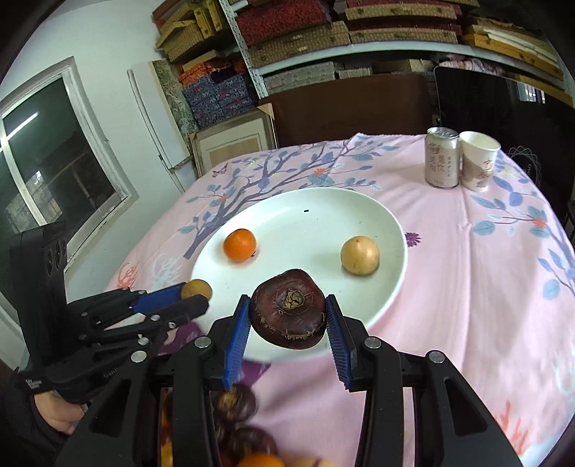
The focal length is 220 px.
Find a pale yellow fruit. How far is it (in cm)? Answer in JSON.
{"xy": [359, 255], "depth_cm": 20.9}
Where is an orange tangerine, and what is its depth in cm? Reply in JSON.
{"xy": [240, 244], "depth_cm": 27.2}
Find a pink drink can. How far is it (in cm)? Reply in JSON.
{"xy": [442, 158], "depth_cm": 25.7}
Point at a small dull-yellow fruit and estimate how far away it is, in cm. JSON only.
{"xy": [196, 288], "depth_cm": 17.4}
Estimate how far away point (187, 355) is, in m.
0.07
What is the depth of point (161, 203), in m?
1.26
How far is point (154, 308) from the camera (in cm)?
16.4
